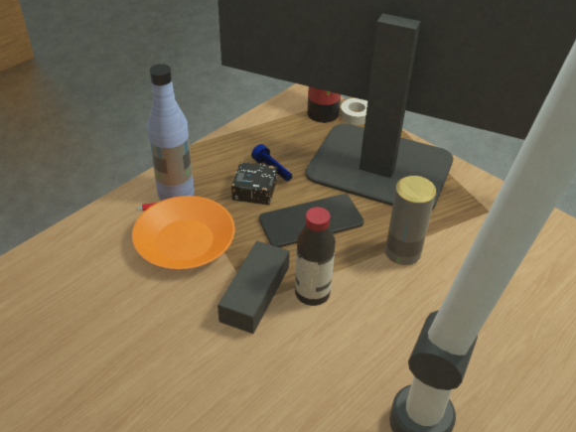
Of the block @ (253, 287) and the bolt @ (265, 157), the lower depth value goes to the block.
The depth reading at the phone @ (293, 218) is 103.6 cm.
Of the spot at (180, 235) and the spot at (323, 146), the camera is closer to the spot at (180, 235).
